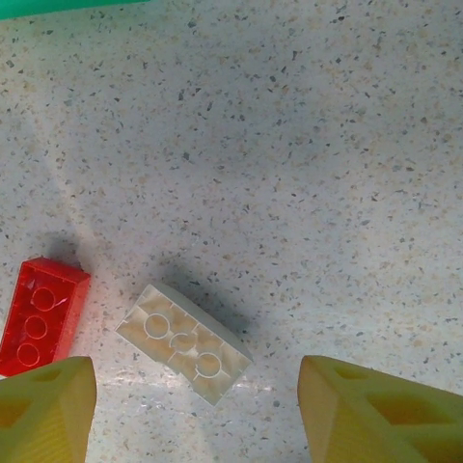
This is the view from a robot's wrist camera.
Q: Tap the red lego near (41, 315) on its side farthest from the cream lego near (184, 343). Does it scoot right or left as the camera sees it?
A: right
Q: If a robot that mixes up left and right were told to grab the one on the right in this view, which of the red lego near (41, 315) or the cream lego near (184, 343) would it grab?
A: the red lego
